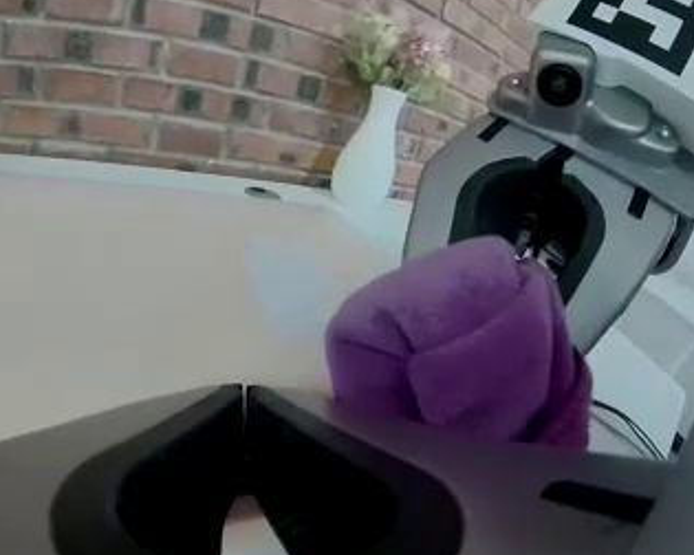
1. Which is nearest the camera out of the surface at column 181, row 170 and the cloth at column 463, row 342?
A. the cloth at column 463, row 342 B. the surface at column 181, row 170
A. the cloth at column 463, row 342
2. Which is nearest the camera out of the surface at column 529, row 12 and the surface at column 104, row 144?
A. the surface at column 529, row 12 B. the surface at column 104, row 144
B. the surface at column 104, row 144
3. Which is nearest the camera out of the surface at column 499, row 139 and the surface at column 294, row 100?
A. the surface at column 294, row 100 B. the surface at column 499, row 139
B. the surface at column 499, row 139
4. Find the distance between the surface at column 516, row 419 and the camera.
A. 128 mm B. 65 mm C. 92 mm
C. 92 mm
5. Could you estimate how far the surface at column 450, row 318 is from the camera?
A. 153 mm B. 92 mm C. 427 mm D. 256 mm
B. 92 mm
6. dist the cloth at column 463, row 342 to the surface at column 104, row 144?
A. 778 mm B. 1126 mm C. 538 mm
C. 538 mm
